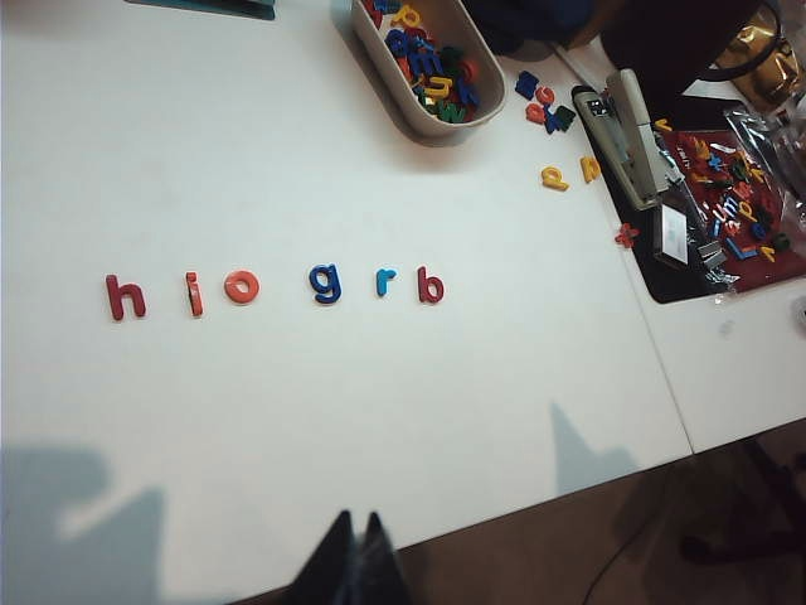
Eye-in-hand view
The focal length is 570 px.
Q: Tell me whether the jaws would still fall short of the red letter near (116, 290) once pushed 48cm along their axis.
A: No.
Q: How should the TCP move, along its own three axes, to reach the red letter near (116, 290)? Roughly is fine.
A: Shift 20cm left, 10cm down and 28cm forward.
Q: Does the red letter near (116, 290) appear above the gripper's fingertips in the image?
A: Yes.
